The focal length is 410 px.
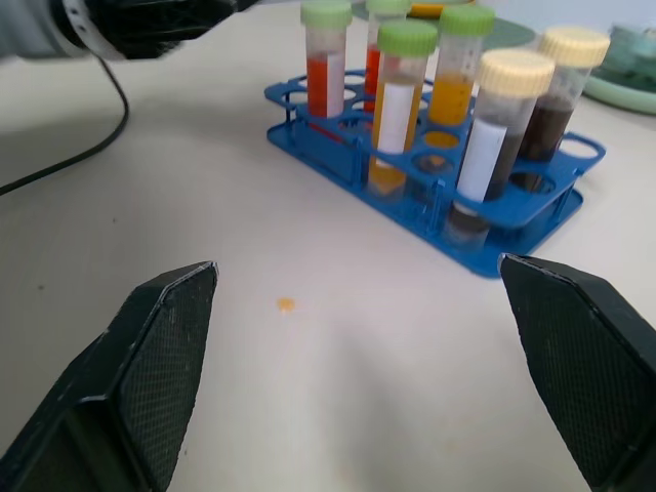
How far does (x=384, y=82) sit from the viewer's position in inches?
9.42

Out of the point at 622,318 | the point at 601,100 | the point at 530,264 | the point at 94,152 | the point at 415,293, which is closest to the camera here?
the point at 622,318

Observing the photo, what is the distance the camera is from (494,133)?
0.203 m

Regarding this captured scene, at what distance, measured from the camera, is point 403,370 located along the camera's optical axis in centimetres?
19.9

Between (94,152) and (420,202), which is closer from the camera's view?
(420,202)

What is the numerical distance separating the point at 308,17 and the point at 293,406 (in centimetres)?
23.6

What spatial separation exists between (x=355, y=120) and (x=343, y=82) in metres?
0.028

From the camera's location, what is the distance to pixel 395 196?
0.949ft

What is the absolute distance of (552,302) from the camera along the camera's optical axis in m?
0.078

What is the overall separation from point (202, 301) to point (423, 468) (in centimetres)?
13.0

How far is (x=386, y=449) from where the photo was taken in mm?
172

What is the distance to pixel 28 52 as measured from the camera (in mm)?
286

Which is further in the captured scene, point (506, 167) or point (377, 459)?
point (506, 167)

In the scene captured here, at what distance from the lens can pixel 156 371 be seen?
0.066 m

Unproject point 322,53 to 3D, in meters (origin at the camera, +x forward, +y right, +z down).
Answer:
(0.276, 0.000, -0.132)

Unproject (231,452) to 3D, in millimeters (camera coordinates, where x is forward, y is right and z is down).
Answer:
(171, -39, 87)

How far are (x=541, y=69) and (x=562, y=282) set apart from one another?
0.148m

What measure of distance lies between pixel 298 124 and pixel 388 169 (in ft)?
0.284

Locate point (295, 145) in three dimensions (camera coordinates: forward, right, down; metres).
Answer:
(0.342, -0.022, -0.085)

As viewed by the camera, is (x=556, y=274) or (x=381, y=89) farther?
(x=381, y=89)

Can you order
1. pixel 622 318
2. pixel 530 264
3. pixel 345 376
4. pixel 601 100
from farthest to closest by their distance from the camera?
pixel 601 100
pixel 345 376
pixel 530 264
pixel 622 318

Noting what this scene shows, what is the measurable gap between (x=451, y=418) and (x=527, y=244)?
0.138 metres

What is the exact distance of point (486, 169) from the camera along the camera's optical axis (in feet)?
0.711
